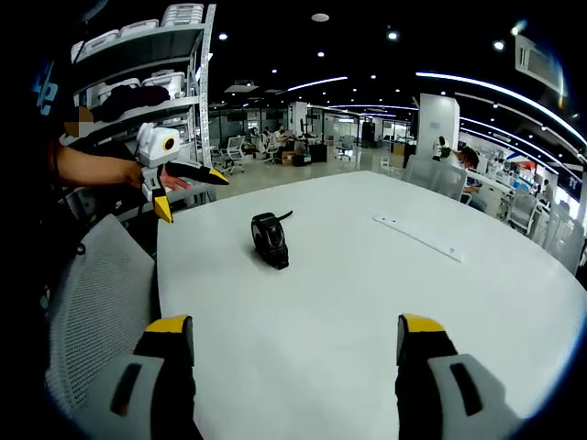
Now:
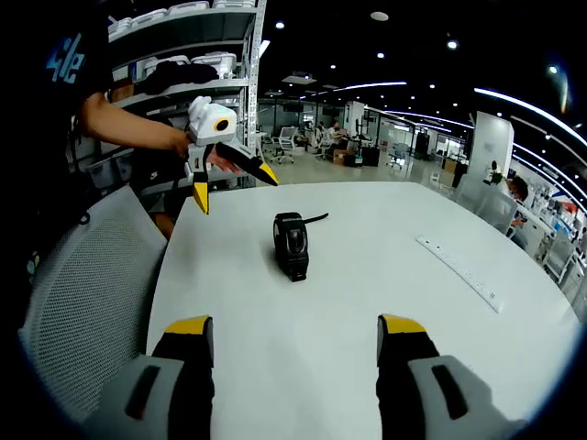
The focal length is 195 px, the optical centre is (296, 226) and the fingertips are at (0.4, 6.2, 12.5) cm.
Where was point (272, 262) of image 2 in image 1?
[256, 258]
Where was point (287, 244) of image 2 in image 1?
[268, 239]
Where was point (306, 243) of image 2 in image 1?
[283, 236]
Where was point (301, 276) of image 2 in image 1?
[285, 263]
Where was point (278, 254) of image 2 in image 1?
[260, 250]
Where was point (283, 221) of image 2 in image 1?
[261, 221]
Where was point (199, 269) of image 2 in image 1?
[193, 276]
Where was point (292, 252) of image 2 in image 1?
[273, 245]
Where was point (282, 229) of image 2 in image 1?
[261, 228]
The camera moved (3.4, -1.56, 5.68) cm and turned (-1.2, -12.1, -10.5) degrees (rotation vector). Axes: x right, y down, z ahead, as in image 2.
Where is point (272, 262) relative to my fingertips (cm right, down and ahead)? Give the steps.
Match in image 1: (256, 258)
Lens distortion: too large to triangulate
Estimated depth ≈ 33.8 cm
Right of the camera ≈ -4.3 cm
Down from the camera ≈ 6.3 cm
From the fingertips = (right, down, depth) - fingertips = (-4.3, 6.3, 33.8) - (0.4, 6.2, 12.5) = (-4.7, 0.1, 21.3) cm
Between the fingers? no
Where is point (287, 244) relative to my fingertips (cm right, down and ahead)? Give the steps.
Match in image 1: (268, 239)
Lens distortion: small
With the camera's turn undone = (268, 239) rotated by (1.2, 12.1, 10.5) degrees = (308, 233)
Shift in x = 308 - 287 = 21 px
Pixels from centre = 308 - 296 = 12 px
Depth = (focal length × move right - pixels from centre × move ahead) / shift = (195 × 3.4 - 12 × 5.68) / 21 = (663 - 68.16) / 21 = 594.84 / 21 = 28.3 cm
Right of the camera = (x - centre x) × depth / focal length = (287 - 296) × 28.3 / 195 = -1.3 cm
Down from the camera = (y - centre y) × depth / focal length = (244 - 226) × 28.3 / 195 = 2.6 cm
From the fingertips = (right, down, depth) - fingertips = (-1.3, 2.6, 28.3) - (0.4, 6.2, 12.5) = (-1.7, -3.6, 15.8) cm
Between the fingers? no
